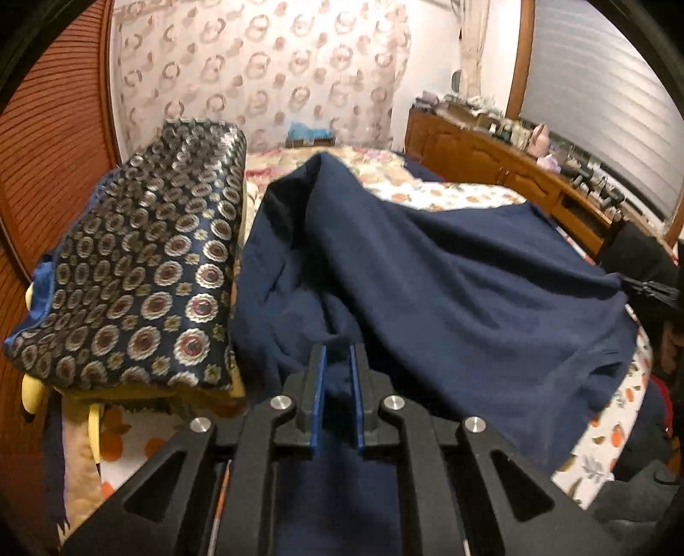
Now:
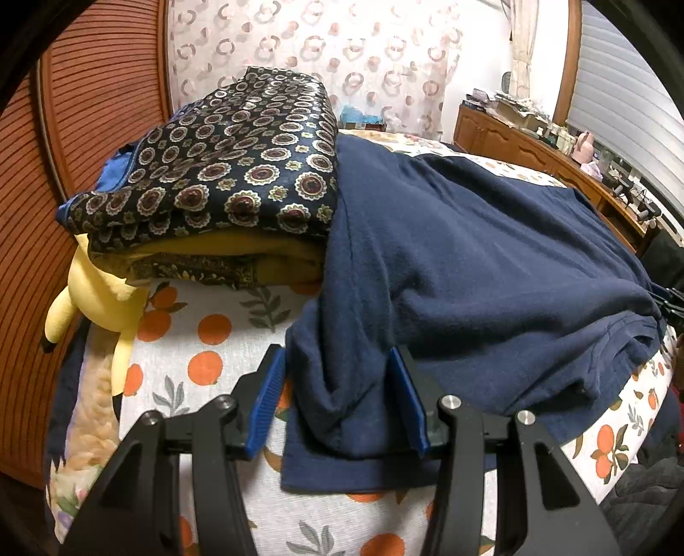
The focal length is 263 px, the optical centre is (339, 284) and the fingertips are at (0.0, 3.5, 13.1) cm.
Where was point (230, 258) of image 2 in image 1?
[151, 399]
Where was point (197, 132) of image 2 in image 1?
[100, 246]
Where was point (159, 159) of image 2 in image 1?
[74, 279]
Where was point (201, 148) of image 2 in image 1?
[105, 269]
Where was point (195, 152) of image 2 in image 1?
[100, 274]
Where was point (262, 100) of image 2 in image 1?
[163, 185]
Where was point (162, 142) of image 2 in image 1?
[72, 257]
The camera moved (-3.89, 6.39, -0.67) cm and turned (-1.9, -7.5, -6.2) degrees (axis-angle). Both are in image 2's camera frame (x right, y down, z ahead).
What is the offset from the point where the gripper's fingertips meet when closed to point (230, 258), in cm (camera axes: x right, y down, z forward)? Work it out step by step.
Same point in image 1: (151, 399)
Lens distortion: too large to triangulate
Depth by eye ≈ 13.6 cm
Right of the camera ≈ -6.0 cm
Down from the camera ≈ -1.5 cm
Offset = (right, down, depth) − fingertips = (-6.0, -1.5, 13.6) − (0.0, 3.5, 13.1) = (-6.0, -5.0, 0.5) cm
Between the fingers? no
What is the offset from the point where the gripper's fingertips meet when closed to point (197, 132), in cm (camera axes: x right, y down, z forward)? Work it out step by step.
Same point in image 1: (100, 246)
Lens distortion: too large to triangulate
Depth by eye ≈ 14.9 cm
Right of the camera ≈ -10.4 cm
Down from the camera ≈ -11.2 cm
Offset = (right, down, depth) − fingertips = (-10.4, -11.2, 14.9) − (0.0, 3.5, 13.1) = (-10.4, -14.7, 1.8) cm
Between the fingers? no
